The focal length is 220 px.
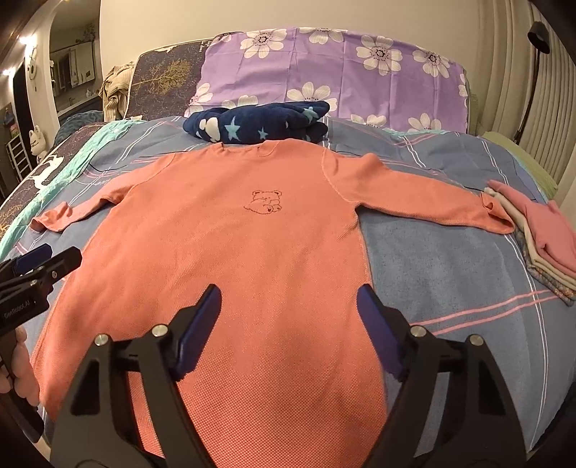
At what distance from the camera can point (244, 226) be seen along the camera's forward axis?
0.262 meters

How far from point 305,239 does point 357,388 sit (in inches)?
6.46

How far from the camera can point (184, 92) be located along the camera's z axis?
91.1cm

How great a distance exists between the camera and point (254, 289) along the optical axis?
7.83 inches

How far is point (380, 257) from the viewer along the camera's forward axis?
0.760 feet

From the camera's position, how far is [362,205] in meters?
0.296

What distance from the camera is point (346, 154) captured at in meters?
0.413

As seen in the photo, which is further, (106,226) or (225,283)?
(106,226)

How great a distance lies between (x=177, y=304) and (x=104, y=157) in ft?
2.108

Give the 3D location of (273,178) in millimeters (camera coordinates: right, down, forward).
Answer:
(-24, -80, 346)

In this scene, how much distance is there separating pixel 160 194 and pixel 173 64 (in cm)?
112.6

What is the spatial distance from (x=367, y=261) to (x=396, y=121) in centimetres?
93.3

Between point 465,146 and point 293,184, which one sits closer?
point 293,184

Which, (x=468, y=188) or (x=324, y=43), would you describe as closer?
(x=468, y=188)

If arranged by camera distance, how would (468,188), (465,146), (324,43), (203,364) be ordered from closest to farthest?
(203,364), (468,188), (465,146), (324,43)

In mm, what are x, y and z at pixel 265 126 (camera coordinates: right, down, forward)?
(-46, -205, 409)

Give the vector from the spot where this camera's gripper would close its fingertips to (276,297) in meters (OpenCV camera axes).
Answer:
(-0.012, 0.026, 0.065)

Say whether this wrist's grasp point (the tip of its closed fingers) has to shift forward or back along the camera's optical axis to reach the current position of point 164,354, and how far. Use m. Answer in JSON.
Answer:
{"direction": "back", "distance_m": 0.070}

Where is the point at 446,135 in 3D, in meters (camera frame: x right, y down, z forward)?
(0.582, -0.341, 0.605)

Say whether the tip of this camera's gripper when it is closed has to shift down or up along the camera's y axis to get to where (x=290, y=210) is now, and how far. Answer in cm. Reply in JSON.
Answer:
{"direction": "up", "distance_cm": 6.0}

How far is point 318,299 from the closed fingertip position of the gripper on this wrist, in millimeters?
75

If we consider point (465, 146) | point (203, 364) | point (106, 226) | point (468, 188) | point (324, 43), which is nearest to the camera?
point (203, 364)

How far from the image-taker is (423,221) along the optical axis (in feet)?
0.874

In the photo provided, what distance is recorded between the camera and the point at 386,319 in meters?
0.082

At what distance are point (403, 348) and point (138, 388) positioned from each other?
19.5 cm

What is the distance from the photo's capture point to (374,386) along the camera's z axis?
0.129 metres

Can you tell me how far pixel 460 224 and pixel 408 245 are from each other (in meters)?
0.112
